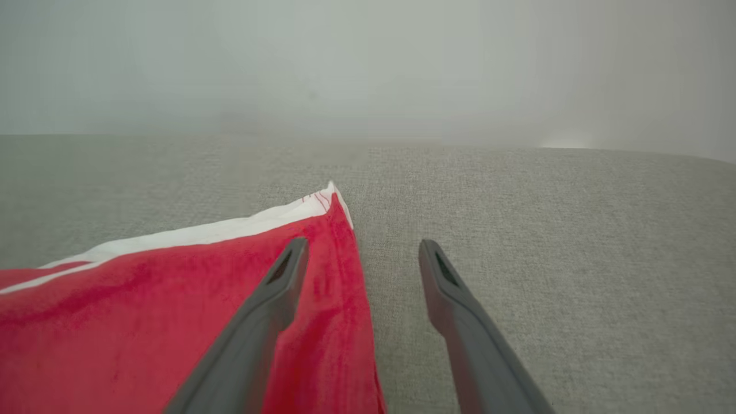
| estimated depth of the spot at pixel column 345, row 57 (inches) | 15.8 |
| the spot at pixel column 677, row 117 distance from viewpoint (inches) | 14.6 |
| farther of the spot at pixel column 548, row 313 and the spot at pixel column 85, row 109 | spot at pixel column 85, row 109 |
| more distant of the spot at pixel column 598, row 49 / the spot at pixel column 61, row 45 | spot at pixel column 61, row 45 |
| depth at the spot at pixel column 582, row 65 (inches) | 13.7 |
| the spot at pixel column 598, row 49 to the spot at pixel column 582, row 65 straight line (inches) | 0.9 |
| est. distance the spot at pixel column 345, row 57 to the spot at pixel column 548, row 313 (inches) | 15.2 |
